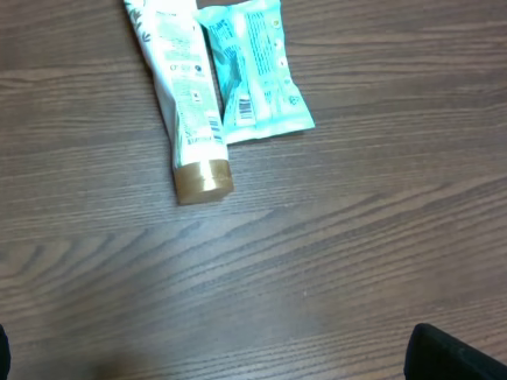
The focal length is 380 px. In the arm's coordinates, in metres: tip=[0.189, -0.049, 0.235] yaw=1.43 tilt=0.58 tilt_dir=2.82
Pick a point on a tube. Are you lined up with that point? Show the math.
Tube: pixel (167, 27)
Where the gripper would land: (166, 280)
Error right in the picture: about -0.005 m
Error up in the picture: about 0.219 m
Picture right, in the arm's axes = (cos(yaw), sin(yaw)) = (cos(1.43), sin(1.43)) = (0.140, 0.990)
Picture up, in the arm's axes = (-sin(yaw), cos(yaw)) = (-0.990, 0.140)
Move = error right * picture right + error up * picture up = -0.005 * (0.140, 0.990) + 0.219 * (-0.990, 0.140) = (-0.218, 0.026) m
New position = tip + move = (0.189, -0.049) + (-0.218, 0.026) = (-0.029, -0.023) m
Distance to move = sqrt((-0.218)^2 + 0.026^2) = 0.220 m
Lined up (within 0.02 m)? 0.220 >= 0.02, so no
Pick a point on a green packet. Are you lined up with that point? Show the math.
Green packet: pixel (267, 112)
Where the gripper would land: (166, 280)
Error right in the picture: about 0.087 m
Error up in the picture: about 0.151 m
Picture right, in the arm's axes = (cos(yaw), sin(yaw)) = (cos(1.43), sin(1.43)) = (0.140, 0.990)
Picture up, in the arm's axes = (-sin(yaw), cos(yaw)) = (-0.990, 0.140)
Move = error right * picture right + error up * picture up = 0.087 * (0.140, 0.990) + 0.151 * (-0.990, 0.140) = (-0.137, 0.107) m
New position = tip + move = (0.189, -0.049) + (-0.137, 0.107) = (0.052, 0.058) m
Distance to move = sqrt((-0.137)^2 + 0.107^2) = 0.174 m
Lined up (within 0.02 m)? 0.174 >= 0.02, so no
